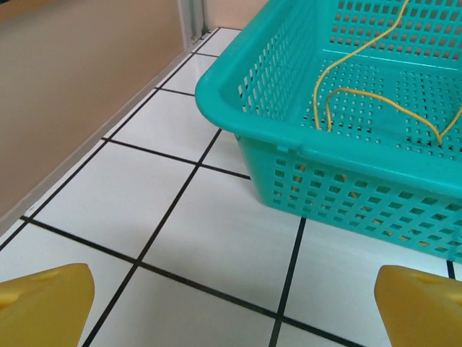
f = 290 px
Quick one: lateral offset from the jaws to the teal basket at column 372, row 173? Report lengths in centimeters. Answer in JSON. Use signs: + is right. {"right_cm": 5.6}
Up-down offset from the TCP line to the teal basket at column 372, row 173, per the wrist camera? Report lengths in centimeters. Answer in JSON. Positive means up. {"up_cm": 2.2}
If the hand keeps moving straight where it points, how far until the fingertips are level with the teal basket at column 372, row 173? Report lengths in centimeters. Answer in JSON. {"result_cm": 3.4}
